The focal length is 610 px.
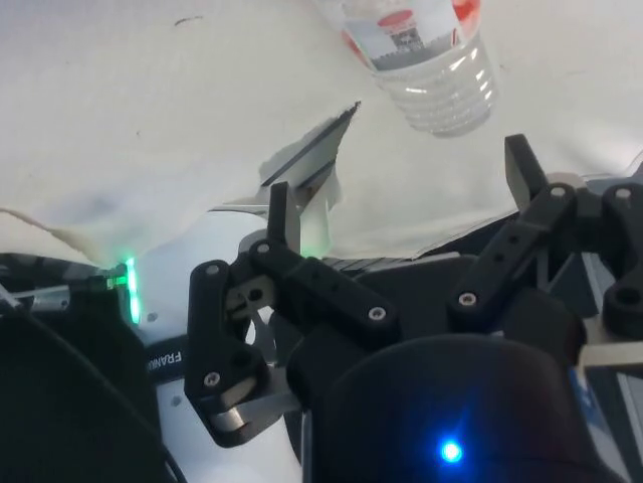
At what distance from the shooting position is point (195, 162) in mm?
474

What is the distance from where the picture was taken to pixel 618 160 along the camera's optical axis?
2.176ft

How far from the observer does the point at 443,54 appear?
0.279 meters

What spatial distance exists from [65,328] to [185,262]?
250mm

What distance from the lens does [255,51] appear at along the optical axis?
1.166 ft

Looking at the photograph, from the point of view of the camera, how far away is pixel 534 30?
39.3cm

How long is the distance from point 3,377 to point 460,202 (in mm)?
597

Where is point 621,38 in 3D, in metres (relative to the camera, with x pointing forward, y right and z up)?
(0.426, 0.206, 0.148)

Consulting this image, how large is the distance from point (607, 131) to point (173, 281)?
0.434m

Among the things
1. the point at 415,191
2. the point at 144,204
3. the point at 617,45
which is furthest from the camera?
the point at 415,191

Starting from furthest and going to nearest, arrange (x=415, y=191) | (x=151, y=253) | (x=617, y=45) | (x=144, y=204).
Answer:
(x=415, y=191)
(x=151, y=253)
(x=144, y=204)
(x=617, y=45)

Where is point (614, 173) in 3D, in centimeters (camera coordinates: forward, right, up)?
(69.1, 32.6, 8.9)

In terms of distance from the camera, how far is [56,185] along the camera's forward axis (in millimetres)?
477

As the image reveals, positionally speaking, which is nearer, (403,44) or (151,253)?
(403,44)

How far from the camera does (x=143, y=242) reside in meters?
0.537

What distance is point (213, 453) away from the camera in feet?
1.703

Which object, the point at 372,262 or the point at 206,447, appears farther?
the point at 372,262

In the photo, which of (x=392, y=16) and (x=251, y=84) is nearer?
(x=392, y=16)

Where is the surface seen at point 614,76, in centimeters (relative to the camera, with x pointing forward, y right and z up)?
(48.3, 22.8, 13.8)

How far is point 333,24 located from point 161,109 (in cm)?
17.4

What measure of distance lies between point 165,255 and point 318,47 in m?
0.259

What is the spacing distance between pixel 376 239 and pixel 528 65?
0.423 metres

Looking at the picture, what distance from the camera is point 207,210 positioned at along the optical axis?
517mm
